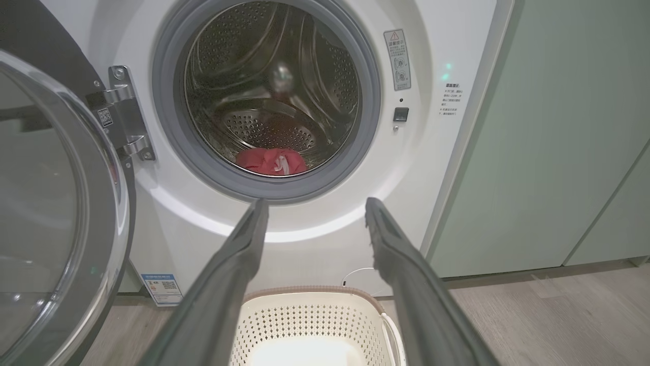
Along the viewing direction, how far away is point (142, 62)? Point (142, 62) appears at a camera distance of 12.7 in.
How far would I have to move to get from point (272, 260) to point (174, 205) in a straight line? The direct distance between point (272, 260) and point (174, 205) works out to 8.5 in.
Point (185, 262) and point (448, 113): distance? The straight-line distance between point (185, 262) and point (448, 113) is 22.1 in.
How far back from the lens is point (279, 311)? In this image, the depth of point (279, 311) is roughly 20.4 in.
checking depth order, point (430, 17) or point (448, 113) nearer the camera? The nearer to the camera, of point (430, 17) and point (448, 113), is point (430, 17).
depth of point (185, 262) The camera is separated from point (185, 262) by 19.8 in.
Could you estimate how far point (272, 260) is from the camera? From the lens, point (272, 260) is about 20.4 in away.
